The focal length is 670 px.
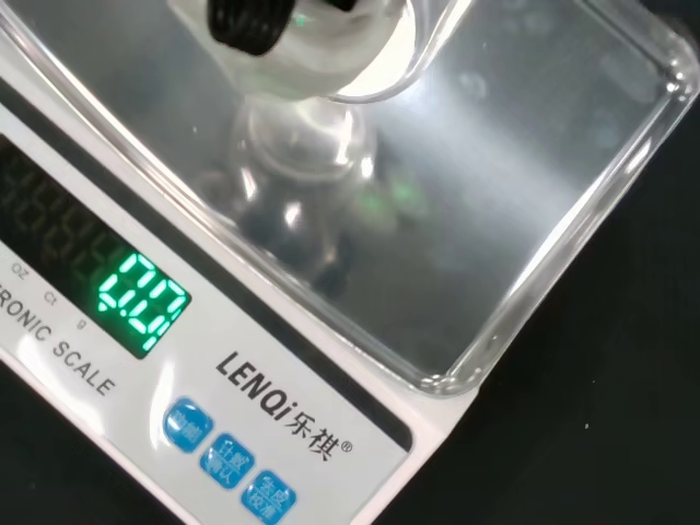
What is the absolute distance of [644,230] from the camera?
0.964ft

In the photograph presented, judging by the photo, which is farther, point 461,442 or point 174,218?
point 461,442

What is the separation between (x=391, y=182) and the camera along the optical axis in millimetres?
195

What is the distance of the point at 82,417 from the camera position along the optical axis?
20.0 centimetres

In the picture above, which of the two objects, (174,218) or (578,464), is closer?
(174,218)

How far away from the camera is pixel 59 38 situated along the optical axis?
0.18 m

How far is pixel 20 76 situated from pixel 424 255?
0.13 meters

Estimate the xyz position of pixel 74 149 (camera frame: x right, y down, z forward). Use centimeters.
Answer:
(-8.1, -3.3, 19.7)

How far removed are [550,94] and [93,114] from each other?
0.454 feet

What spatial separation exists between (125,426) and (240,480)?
3.8 cm

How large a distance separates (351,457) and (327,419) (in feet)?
0.04

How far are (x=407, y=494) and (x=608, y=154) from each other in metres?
0.13

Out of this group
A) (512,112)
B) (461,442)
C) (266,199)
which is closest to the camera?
(266,199)

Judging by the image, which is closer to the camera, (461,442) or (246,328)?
(246,328)

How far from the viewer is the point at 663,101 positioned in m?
0.22

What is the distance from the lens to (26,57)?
17.5 centimetres

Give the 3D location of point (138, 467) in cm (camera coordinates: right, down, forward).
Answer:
(-6.3, 6.0, 19.9)

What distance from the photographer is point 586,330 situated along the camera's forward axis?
0.27 metres

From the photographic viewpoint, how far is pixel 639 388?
0.27m

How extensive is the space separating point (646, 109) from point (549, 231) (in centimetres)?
6.0

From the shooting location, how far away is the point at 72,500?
0.21 m

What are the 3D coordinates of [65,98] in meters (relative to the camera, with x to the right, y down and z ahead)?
(-0.074, -0.042, 0.173)

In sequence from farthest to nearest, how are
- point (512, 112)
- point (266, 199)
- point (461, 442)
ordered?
point (461, 442) → point (512, 112) → point (266, 199)
